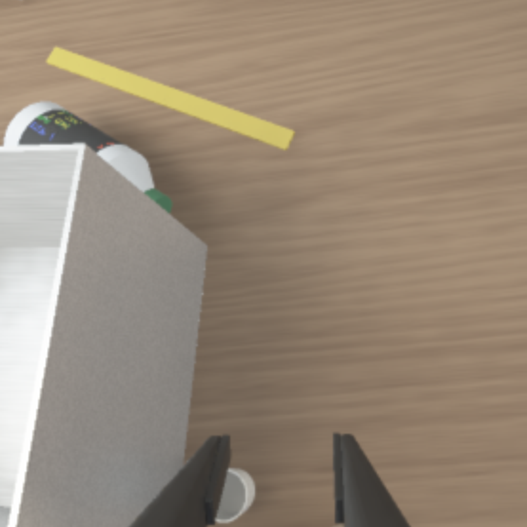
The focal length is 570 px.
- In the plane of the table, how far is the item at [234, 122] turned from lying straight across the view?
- 27°
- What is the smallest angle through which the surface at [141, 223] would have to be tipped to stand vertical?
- 0°
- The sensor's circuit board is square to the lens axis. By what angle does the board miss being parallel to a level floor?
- 21°
